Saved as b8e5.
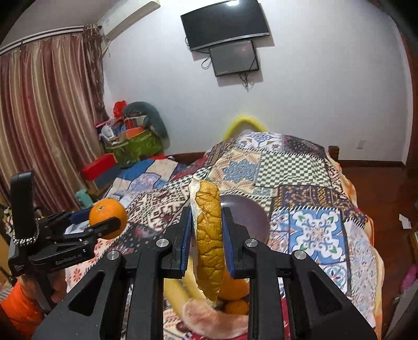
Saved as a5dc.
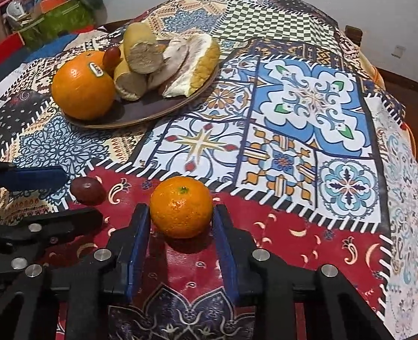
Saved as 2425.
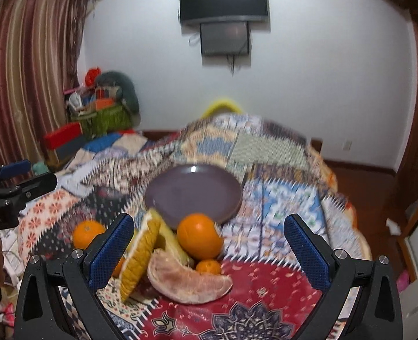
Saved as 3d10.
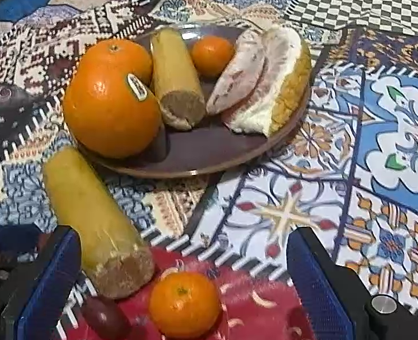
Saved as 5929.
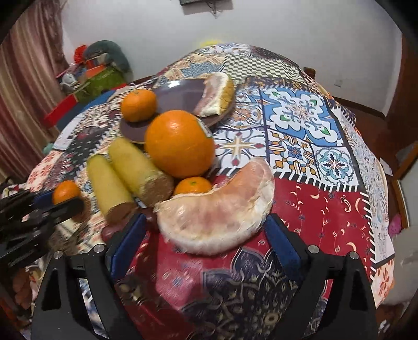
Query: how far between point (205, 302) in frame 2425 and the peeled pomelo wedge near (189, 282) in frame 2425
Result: 3.2 cm
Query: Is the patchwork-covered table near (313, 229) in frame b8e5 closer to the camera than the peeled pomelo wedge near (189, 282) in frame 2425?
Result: no
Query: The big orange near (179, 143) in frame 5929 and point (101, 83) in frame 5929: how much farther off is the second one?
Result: 100.7 cm
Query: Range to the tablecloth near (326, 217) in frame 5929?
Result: 12.0 cm
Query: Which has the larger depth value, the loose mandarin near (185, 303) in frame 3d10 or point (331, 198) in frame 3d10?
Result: point (331, 198) in frame 3d10
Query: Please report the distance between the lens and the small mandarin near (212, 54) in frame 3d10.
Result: 28.4 cm
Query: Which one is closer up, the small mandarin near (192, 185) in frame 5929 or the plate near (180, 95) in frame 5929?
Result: the small mandarin
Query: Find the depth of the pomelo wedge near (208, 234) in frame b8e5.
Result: 9.6 cm
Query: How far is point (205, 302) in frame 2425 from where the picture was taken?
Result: 16.8 cm
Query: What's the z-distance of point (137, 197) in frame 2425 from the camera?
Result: 34.9 cm
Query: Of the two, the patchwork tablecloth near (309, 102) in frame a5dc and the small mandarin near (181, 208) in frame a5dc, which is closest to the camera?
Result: the small mandarin
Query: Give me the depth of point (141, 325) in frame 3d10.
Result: 17.0 cm
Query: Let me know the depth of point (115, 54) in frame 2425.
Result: 142.6 cm
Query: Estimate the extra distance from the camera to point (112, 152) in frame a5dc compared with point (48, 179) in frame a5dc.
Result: 3.6 cm
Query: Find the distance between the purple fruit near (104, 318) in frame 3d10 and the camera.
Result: 16.2 cm
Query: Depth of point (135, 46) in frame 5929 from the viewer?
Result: 111.9 cm
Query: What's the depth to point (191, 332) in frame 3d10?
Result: 15.5 cm
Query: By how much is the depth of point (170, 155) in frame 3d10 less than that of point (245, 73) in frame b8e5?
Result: 94.0 cm
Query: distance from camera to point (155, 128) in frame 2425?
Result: 178.4 cm
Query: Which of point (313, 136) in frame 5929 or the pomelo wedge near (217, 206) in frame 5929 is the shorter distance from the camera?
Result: the pomelo wedge near (217, 206) in frame 5929
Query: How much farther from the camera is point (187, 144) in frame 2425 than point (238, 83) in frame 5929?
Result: 24.6 cm
